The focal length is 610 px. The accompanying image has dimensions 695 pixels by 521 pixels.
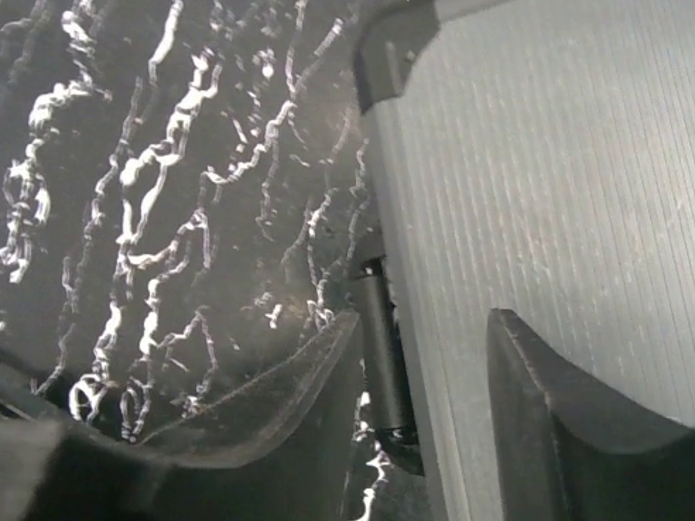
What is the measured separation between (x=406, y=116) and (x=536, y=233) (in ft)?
0.253

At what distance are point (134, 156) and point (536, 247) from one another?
0.332 metres

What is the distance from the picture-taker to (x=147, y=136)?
463 millimetres

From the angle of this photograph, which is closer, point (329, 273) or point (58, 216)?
point (329, 273)

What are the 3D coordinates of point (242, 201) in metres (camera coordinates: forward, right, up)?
(0.425, -0.069, 0.040)

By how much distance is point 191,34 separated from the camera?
0.450m

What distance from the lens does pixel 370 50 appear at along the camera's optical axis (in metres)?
0.275

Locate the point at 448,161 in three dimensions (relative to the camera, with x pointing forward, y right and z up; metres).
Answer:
(0.256, 0.043, 0.042)

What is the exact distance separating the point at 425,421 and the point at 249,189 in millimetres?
222

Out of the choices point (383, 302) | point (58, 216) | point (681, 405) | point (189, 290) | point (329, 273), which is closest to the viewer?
point (681, 405)

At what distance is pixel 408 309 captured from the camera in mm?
263

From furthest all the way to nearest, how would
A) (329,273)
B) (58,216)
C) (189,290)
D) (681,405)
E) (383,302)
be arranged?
1. (58,216)
2. (189,290)
3. (329,273)
4. (383,302)
5. (681,405)

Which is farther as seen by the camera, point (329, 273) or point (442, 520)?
point (329, 273)

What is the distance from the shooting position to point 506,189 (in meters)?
0.244

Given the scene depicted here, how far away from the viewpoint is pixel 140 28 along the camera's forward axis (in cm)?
47.1

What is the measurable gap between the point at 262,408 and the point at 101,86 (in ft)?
1.504

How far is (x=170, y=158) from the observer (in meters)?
0.454

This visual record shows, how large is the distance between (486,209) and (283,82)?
217 mm

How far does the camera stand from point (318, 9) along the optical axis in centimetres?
40.4

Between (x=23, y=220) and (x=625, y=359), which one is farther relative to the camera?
(x=23, y=220)

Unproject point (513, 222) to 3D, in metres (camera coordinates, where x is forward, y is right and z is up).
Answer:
(0.243, 0.068, 0.016)

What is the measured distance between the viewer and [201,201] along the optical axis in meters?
0.440

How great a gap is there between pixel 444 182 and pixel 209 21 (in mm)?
268
